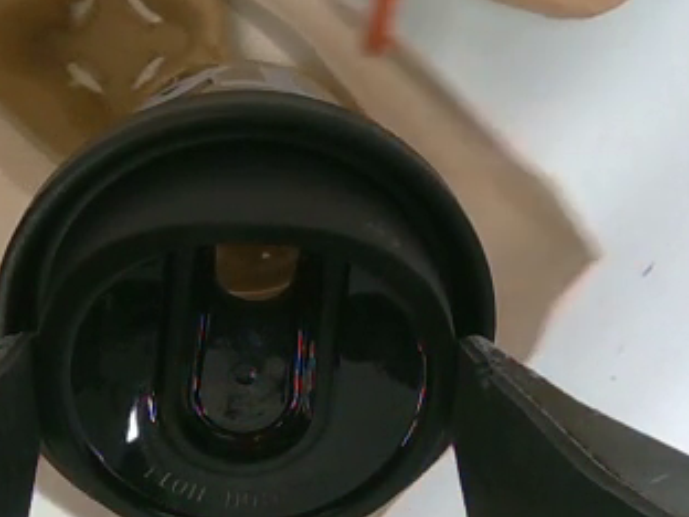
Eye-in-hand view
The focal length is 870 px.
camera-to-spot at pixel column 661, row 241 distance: 0.487 m
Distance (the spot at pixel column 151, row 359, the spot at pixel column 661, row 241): 0.404 m
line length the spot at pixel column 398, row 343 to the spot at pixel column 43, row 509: 0.371 m
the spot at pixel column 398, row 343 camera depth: 0.141 m
